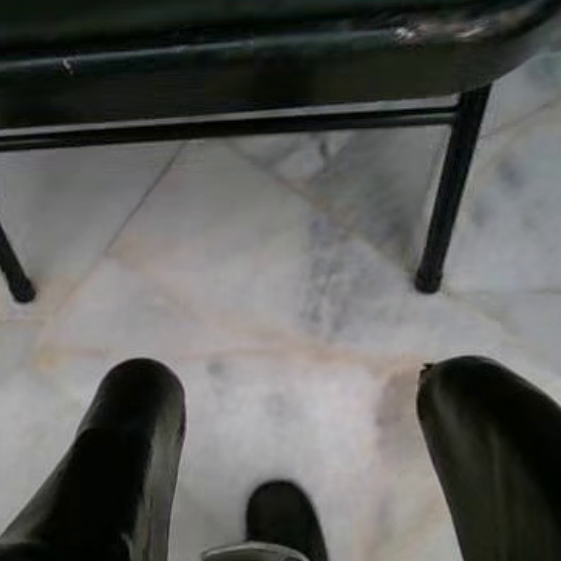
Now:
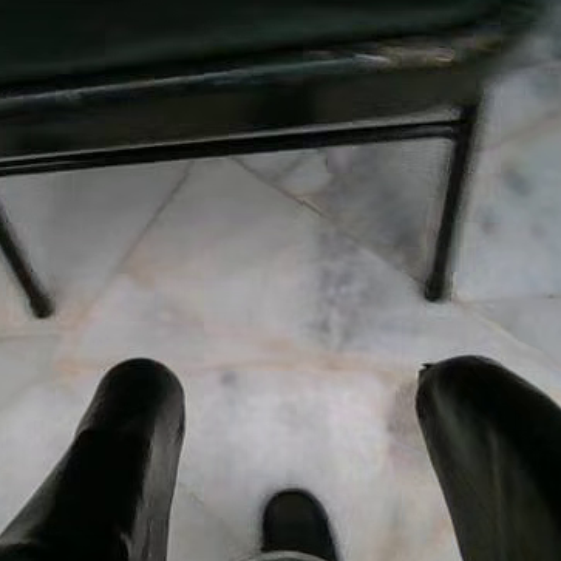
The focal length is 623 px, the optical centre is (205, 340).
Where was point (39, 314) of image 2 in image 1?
[20, 298]
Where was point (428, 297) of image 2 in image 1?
[420, 288]
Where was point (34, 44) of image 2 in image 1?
[29, 4]
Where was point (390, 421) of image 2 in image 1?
[379, 413]
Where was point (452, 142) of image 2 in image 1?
[449, 130]
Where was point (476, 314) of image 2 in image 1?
[468, 306]
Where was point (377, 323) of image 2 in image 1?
[368, 314]
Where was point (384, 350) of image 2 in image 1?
[374, 341]
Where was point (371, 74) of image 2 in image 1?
[392, 49]
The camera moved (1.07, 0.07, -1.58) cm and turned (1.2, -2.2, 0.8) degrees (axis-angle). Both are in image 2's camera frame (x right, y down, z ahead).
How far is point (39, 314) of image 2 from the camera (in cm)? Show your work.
Same point in image 1: (20, 298)
Lens distortion: small
With the camera's turn undone = (20, 298) rotated by (-1.2, 2.2, -0.8) degrees = (45, 314)
Shift in x = 45 - 39 = 6 px, too small to triangulate
Depth ≈ 68.3 cm
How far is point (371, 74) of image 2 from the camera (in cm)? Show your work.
Same point in image 1: (392, 49)
Lens distortion: small
With the camera's turn undone = (392, 49) rotated by (-1.2, 2.2, -0.8) degrees = (412, 59)
Shift in x = 412 - 371 = 41 px
Pixels from centre = 412 - 205 = 207 px
Depth = (focal length × move right - pixels from centre × move ahead) / shift = (623 × 1.07 - 207 × (-1.58)) / 41 = (666.61 - (-327.06)) / 41 = 993.67 / 41 = 24.2 cm
